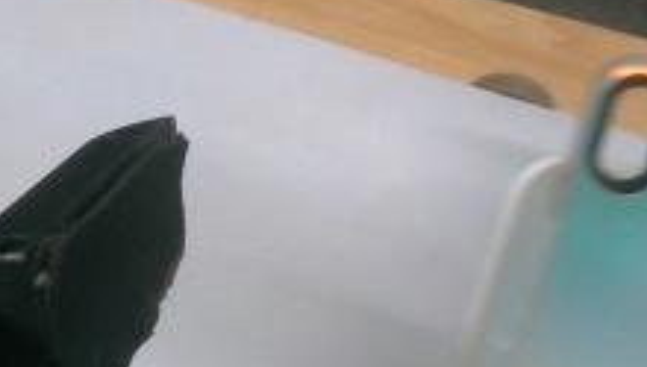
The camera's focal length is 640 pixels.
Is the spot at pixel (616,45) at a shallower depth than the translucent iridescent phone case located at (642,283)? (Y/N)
N

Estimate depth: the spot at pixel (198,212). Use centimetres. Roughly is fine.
That's 29 cm.

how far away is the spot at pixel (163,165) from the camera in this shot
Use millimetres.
It's 86 mm away.

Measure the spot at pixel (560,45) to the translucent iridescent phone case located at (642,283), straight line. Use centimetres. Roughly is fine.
It comes to 23 cm.

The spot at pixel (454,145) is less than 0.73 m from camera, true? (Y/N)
Y

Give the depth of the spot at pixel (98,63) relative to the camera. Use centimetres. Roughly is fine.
35 cm, roughly.

